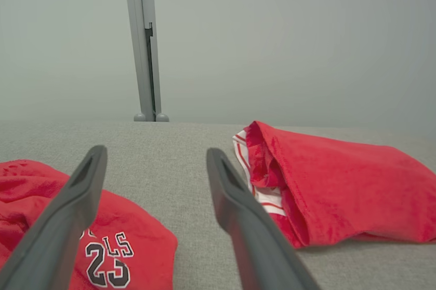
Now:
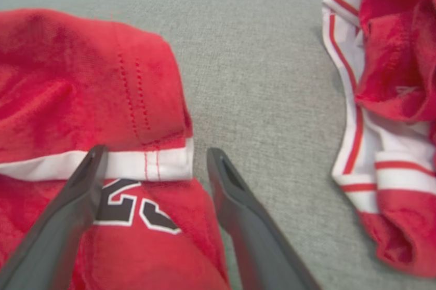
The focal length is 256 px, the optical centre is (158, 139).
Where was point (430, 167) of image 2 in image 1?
[280, 205]
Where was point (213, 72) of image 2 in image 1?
[184, 174]
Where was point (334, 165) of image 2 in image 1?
hidden
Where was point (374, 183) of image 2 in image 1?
hidden
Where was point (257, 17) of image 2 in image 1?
[203, 144]
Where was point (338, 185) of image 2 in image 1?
hidden
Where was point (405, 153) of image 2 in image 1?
[267, 200]
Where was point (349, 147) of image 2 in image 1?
hidden
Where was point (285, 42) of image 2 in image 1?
hidden
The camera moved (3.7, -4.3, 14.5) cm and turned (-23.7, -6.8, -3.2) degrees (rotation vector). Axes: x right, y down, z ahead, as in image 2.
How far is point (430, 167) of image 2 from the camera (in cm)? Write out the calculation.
In image 1: (280, 205)
Lens distortion: too large to triangulate
Depth ≈ 10.3 cm
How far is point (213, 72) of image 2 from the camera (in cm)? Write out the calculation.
In image 1: (184, 174)
Lens distortion: small
With the camera's turn undone = (184, 174) rotated by (23.7, 6.8, 3.2) degrees = (218, 68)
Disparity in x = 218 - 213 = 5 px, too small to triangulate
Depth ≈ 17.0 cm
